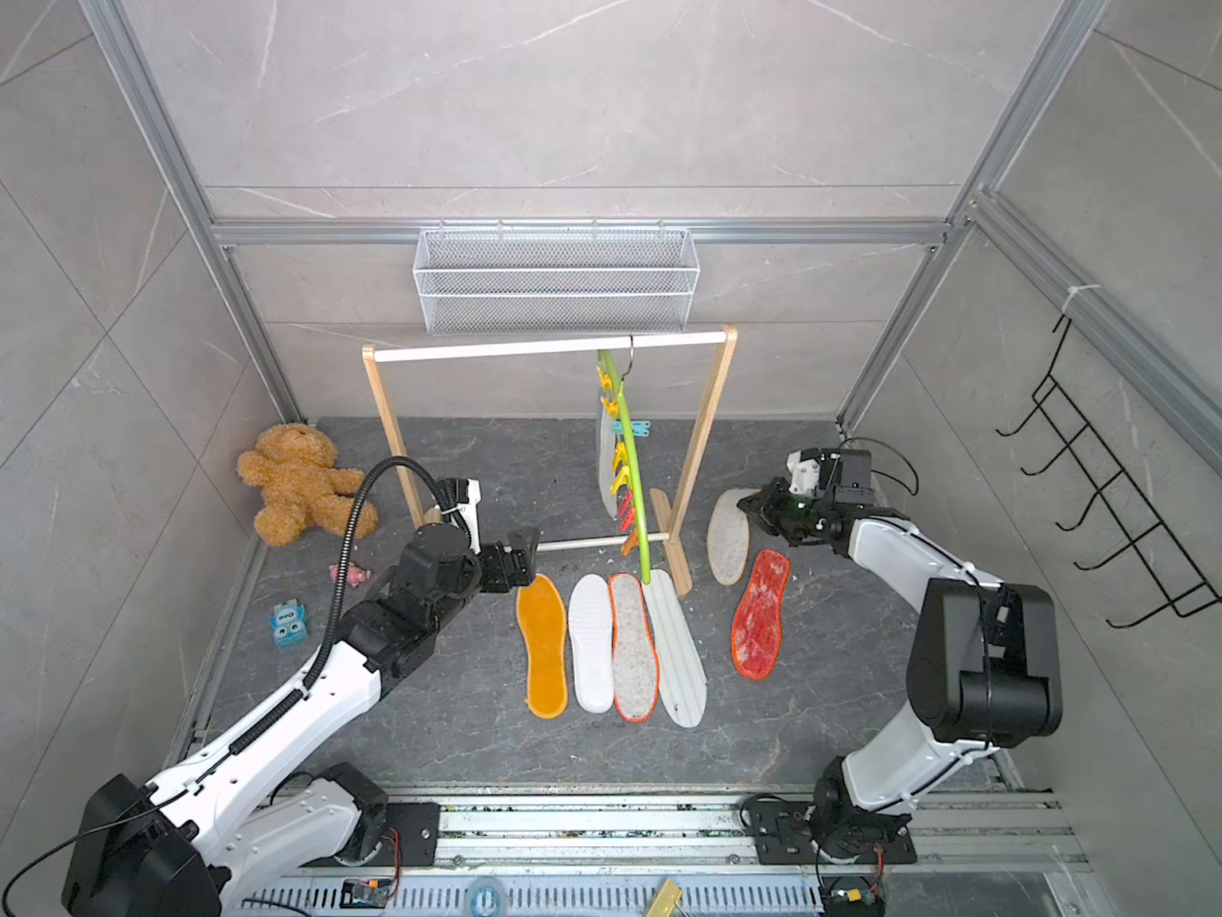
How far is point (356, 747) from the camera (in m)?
0.82
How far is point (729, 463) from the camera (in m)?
1.16
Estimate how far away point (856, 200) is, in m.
0.92
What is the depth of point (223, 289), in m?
0.99
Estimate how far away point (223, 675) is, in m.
0.91
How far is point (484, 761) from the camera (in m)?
0.81
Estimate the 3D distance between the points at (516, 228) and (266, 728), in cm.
75.7
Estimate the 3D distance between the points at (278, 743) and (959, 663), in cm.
55.8
